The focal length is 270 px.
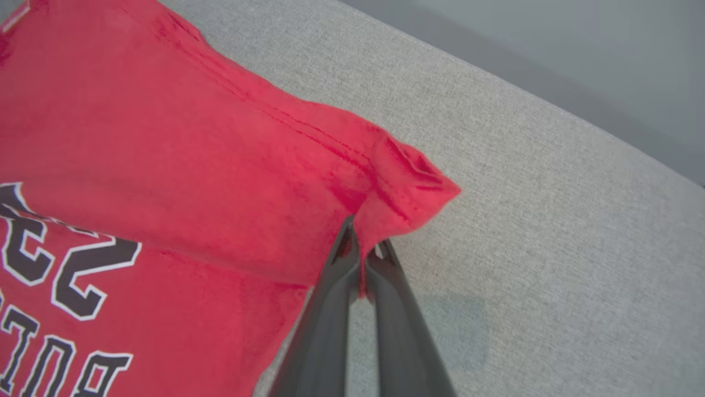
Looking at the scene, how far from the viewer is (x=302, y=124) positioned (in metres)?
0.169

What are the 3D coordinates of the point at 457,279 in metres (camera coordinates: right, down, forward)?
(0.068, 0.053, 0.171)

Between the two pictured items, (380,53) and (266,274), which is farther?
(380,53)

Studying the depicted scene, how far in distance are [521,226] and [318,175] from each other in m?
0.138

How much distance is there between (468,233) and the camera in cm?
17.6

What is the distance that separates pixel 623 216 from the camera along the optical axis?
0.184 m

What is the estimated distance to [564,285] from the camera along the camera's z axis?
0.174m

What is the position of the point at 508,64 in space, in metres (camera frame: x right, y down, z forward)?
(0.202, -0.171, 0.343)

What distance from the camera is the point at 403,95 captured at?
0.190 meters

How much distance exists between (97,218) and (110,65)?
100 millimetres

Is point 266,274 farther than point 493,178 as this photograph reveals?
No

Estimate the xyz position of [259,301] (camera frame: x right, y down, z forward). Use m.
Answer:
(-0.055, 0.063, 0.161)

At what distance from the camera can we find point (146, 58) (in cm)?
17.2

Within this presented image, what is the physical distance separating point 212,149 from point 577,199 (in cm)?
24.6

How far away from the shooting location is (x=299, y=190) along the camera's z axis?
168 millimetres

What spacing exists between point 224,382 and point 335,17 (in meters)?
0.255

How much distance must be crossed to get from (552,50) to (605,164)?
0.648ft

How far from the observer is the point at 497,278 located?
173 millimetres

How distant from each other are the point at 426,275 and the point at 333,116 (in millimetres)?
116

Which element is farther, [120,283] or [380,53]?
[380,53]

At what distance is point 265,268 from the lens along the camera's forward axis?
0.161 metres
